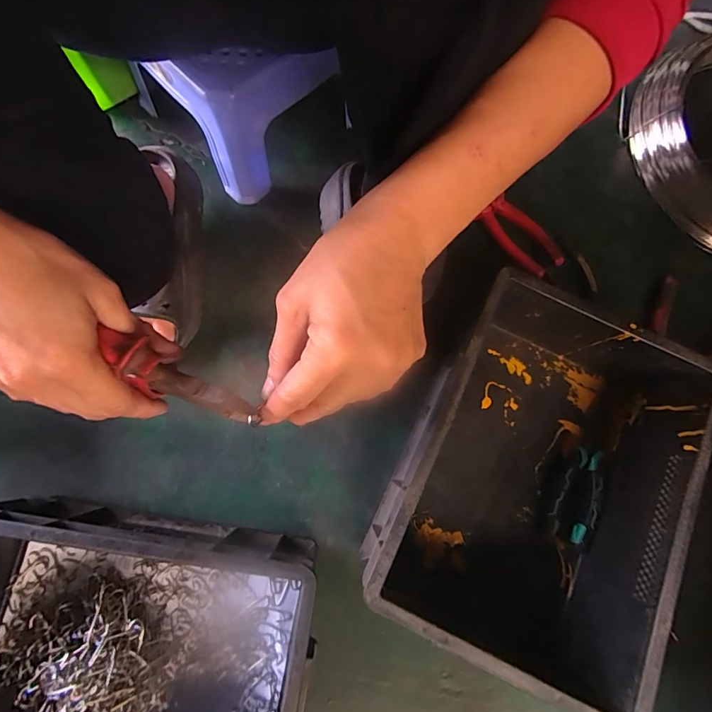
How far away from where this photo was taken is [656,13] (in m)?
0.188

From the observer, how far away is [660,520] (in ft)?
1.273

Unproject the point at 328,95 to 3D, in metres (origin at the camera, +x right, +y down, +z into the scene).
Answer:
(-0.038, -0.364, 0.543)

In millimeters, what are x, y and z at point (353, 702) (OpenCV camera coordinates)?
(-2, 359, 433)

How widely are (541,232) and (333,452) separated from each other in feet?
1.266

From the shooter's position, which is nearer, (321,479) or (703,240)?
(321,479)

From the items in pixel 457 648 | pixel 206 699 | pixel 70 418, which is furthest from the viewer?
pixel 70 418

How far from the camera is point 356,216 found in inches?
7.82

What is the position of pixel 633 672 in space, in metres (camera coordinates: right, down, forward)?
(0.233, 0.265, 0.347)

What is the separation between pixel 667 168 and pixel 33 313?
2.340 feet

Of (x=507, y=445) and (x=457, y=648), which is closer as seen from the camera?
(x=457, y=648)

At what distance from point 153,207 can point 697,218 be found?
2.190 feet

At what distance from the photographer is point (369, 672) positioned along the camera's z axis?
1.425 ft

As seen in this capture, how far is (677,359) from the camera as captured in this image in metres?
0.403

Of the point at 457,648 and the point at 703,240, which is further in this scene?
the point at 703,240

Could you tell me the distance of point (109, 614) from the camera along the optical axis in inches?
15.67

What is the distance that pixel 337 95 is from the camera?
1.785ft

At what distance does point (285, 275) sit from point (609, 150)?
505 millimetres

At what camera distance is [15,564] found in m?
0.440

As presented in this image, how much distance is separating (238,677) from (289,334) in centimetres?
41.9

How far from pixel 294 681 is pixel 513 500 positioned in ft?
0.943

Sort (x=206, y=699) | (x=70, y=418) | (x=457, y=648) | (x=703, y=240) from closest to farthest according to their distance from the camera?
(x=457, y=648) → (x=206, y=699) → (x=70, y=418) → (x=703, y=240)

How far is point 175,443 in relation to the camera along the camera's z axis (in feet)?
1.555
